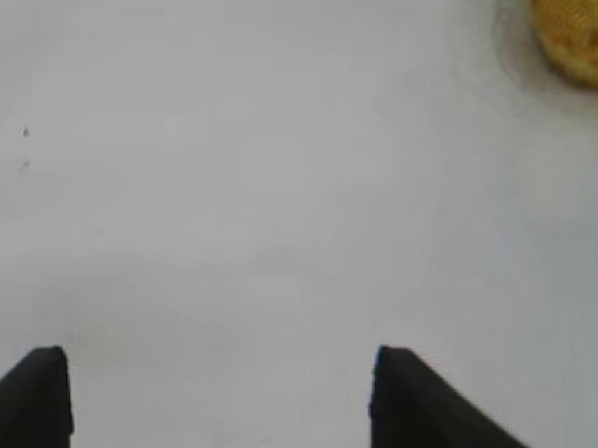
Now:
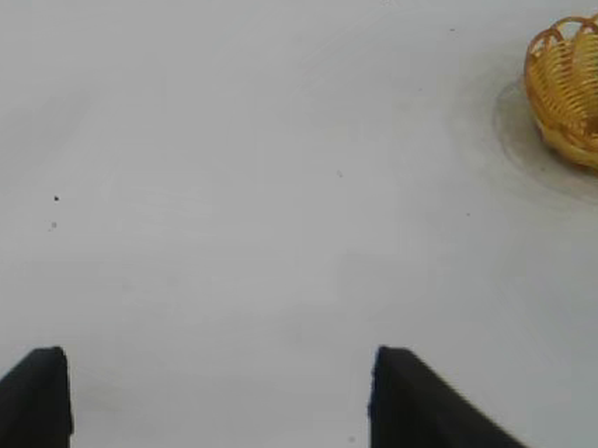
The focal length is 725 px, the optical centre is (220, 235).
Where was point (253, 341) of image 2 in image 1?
[239, 279]
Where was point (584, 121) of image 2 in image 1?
[588, 32]
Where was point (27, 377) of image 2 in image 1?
on the gripper
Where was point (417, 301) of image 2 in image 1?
[410, 231]
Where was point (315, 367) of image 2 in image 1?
[304, 304]
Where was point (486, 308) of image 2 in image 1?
[482, 237]
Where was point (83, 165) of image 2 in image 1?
[51, 89]
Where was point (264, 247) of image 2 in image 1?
[249, 177]
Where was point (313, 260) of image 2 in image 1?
[301, 190]
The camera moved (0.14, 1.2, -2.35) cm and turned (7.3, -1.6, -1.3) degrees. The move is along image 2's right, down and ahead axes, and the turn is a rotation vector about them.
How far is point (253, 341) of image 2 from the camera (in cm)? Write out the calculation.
Same point in image 1: (239, 279)
Lens distortion: small
Corrected for the turn = (239, 279) rotated by (-7.3, 1.6, 1.3) degrees = (258, 374)
Parallax in y = 374 - 341 = 33 px
Pixels from centre = 374 - 235 = 139 px
Depth = (focal length × move down - pixels from centre × move ahead) / parallax = (725 × 1.2 - 139 × (-2.35)) / 33 = (870 - (-326.65)) / 33 = 1196.65 / 33 = 36.3 cm
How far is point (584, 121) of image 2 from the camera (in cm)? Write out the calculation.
Same point in image 1: (588, 32)
Lens distortion: small
Corrected for the turn = (588, 32) rotated by (-7.3, 1.6, 1.3) degrees = (607, 135)
Parallax in x = 607 - 584 = 23 px
Pixels from centre = 607 - 220 = 387 px
Depth = (focal length × move right - pixels from centre × move ahead) / parallax = (725 × 0.14 - 387 × (-2.35)) / 23 = (101.5 - (-909.45)) / 23 = 1010.95 / 23 = 44.0 cm
